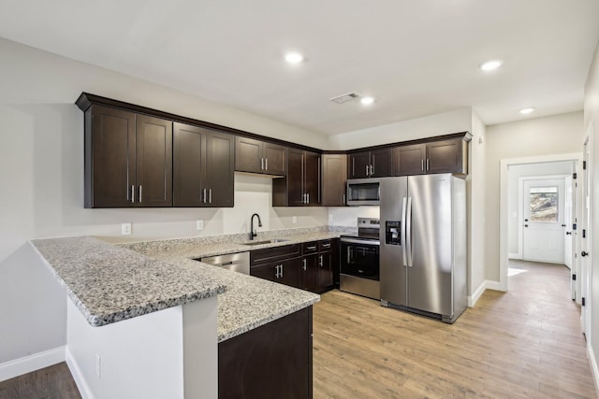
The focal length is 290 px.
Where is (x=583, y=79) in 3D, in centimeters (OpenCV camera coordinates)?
(299, -126, 306)

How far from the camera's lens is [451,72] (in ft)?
9.50

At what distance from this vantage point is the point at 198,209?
3.54 metres

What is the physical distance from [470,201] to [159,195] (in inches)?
156

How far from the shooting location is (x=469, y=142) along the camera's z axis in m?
4.00

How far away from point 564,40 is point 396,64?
129cm

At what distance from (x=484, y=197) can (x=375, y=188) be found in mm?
1835

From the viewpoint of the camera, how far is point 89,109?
99.0 inches

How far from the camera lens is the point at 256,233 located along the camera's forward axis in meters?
4.24

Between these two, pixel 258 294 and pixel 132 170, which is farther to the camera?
pixel 132 170

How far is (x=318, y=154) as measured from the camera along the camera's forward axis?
4.84 metres

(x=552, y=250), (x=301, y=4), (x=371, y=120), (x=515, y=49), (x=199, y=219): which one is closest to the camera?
(x=301, y=4)

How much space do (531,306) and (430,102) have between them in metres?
3.11

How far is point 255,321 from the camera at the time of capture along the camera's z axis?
1161 millimetres

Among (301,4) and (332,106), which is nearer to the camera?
(301,4)

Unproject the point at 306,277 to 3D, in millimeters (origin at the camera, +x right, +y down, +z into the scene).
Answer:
(101, 1128, 4176)

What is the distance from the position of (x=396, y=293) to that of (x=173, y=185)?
3.06 m

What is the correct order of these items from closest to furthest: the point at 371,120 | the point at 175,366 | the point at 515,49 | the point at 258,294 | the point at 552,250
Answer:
the point at 175,366 → the point at 258,294 → the point at 515,49 → the point at 371,120 → the point at 552,250

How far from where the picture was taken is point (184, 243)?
3.36 metres

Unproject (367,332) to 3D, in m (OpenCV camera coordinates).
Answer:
(0.74, 1.45, 3.18)

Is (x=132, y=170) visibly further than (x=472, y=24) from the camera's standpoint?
Yes

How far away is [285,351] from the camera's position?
1.34m

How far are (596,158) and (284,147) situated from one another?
10.7 feet
